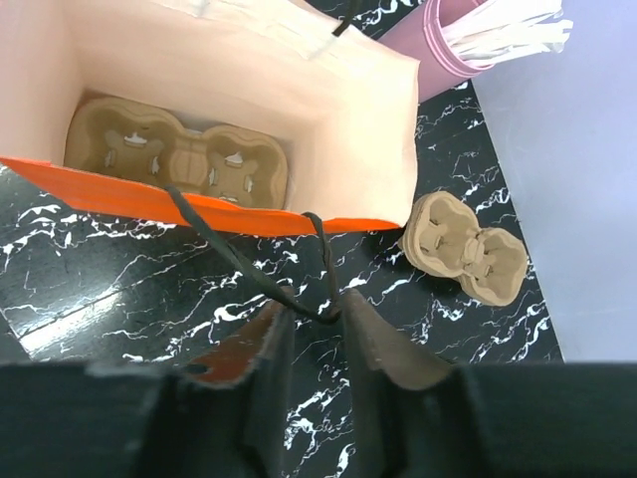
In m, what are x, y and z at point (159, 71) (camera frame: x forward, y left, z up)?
(0.310, 0.130, 0.138)

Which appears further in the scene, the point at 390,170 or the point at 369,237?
the point at 369,237

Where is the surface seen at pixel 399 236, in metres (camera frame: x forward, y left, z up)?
(0.572, -0.113, 0.010)

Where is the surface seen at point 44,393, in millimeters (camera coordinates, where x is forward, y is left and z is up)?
(32, 23, -13)

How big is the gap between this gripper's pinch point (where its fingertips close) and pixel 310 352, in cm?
37.7

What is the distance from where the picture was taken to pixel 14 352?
36.9 centimetres

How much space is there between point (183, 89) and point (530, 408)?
0.368 meters

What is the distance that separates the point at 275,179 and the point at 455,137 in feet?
1.107

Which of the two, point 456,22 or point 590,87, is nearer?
point 456,22

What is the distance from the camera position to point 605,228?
1.879 feet

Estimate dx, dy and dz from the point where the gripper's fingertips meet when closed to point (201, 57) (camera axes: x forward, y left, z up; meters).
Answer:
(0.134, 0.087, 0.155)

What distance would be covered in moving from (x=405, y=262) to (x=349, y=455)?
0.916 feet

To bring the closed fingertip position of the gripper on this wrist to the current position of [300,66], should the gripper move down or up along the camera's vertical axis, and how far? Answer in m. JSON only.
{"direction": "up", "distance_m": 0.146}

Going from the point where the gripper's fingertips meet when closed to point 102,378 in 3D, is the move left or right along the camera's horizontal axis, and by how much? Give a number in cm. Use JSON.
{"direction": "left", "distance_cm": 1.7}

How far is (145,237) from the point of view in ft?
1.380

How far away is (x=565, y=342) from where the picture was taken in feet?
2.373

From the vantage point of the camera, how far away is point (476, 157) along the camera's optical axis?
2.116 feet

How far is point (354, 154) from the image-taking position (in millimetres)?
310

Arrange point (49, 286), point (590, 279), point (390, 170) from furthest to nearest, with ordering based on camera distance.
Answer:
1. point (590, 279)
2. point (49, 286)
3. point (390, 170)

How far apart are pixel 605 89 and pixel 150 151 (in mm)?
564

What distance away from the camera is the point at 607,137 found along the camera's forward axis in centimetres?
51.9

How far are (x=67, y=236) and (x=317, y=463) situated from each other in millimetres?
405

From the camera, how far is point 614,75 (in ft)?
1.582

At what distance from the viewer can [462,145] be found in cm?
63.1

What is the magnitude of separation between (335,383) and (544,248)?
438 millimetres

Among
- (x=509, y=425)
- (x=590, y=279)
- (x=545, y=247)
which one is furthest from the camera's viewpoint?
(x=545, y=247)

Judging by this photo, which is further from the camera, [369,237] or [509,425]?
[369,237]
